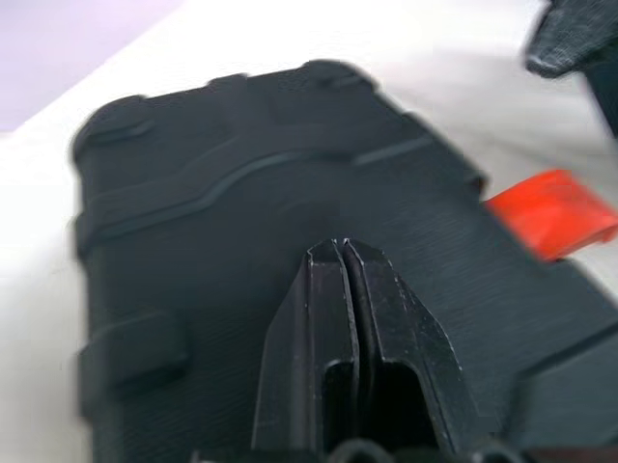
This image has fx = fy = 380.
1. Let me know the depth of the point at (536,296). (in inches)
3.9
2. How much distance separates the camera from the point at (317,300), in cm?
6.7
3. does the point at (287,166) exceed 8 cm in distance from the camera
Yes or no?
Yes
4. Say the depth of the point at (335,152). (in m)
0.136
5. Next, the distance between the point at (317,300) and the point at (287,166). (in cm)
7.4
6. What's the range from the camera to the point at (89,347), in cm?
9.3
